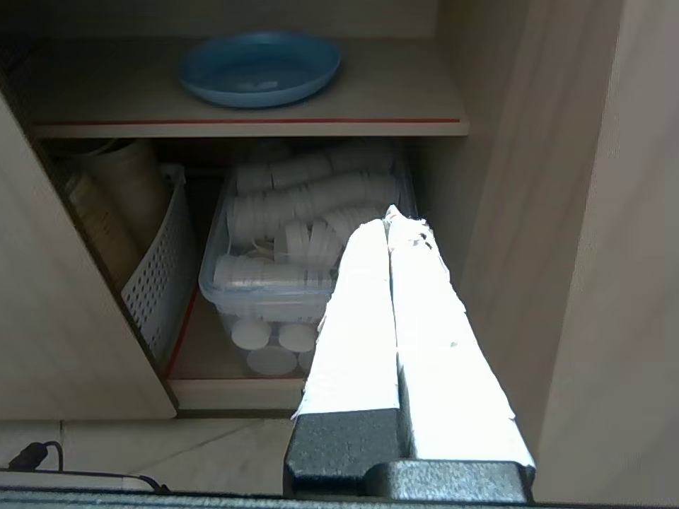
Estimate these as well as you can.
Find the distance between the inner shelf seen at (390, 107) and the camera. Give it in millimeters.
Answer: 508 mm
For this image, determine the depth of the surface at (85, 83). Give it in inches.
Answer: 22.3 in
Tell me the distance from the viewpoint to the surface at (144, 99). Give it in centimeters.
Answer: 53.3 cm
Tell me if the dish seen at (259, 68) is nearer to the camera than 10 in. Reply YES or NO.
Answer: NO
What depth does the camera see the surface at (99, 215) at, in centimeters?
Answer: 59.7 cm
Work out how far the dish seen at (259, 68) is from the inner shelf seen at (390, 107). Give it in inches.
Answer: 7.8 in
